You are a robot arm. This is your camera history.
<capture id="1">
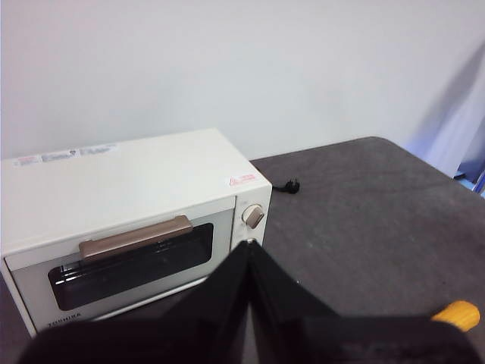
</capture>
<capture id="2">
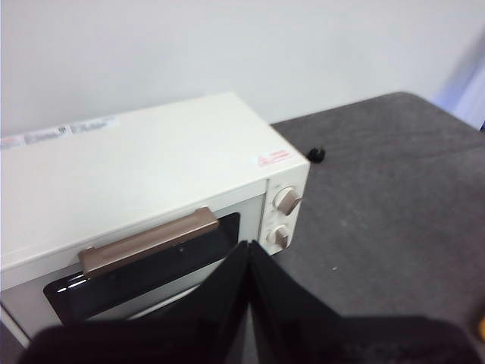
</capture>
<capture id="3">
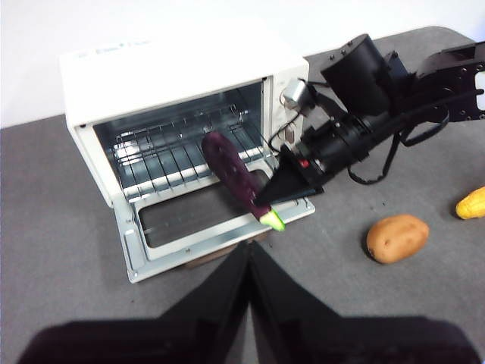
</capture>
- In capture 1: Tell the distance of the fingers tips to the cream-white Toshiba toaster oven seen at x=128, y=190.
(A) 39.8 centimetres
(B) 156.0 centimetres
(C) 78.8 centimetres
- A
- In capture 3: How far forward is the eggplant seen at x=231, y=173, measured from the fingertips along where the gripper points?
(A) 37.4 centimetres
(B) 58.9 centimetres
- A
